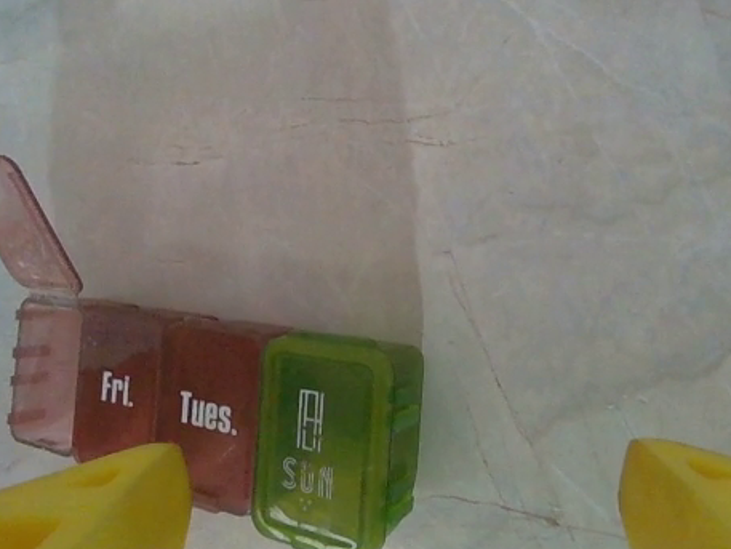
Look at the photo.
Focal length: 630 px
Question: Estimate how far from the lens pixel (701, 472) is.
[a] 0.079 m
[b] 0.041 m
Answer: [a] 0.079 m

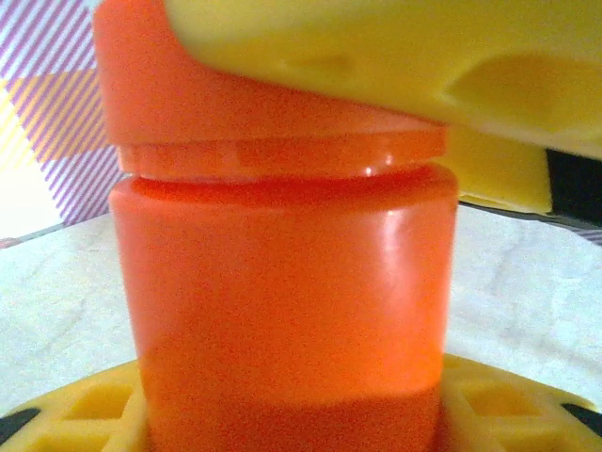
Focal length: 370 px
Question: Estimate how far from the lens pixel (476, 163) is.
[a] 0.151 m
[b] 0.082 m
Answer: [b] 0.082 m

